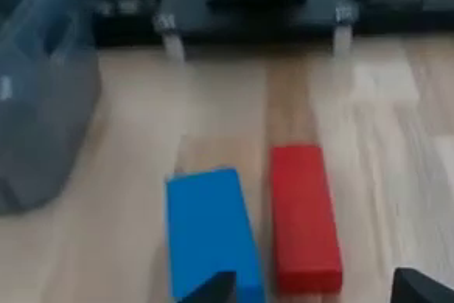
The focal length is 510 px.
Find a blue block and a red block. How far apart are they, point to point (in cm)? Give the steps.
Blue block: pixel (216, 246), depth ≈ 17.9 cm
Red block: pixel (303, 216), depth ≈ 20.8 cm
Offset in the image plane ≈ 3.4 cm
Depth offset = 20.8 - 17.9 = 2.9 cm
Total distance = √(offset in the image plane² + depth offset²) = √(3.4² + 2.9²) = 4.5 cm
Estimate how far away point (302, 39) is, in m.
0.32
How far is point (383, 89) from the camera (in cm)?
29.1
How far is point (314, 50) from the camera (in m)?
0.33
